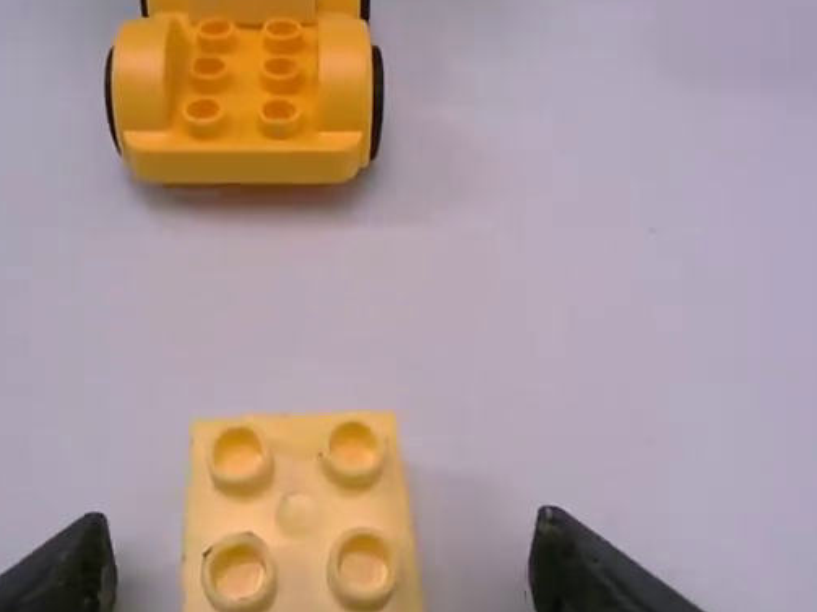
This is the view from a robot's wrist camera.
How far are the tips of the gripper jaws from the loose block at pixel (298, 557) (cm)?
~1.2 centimetres
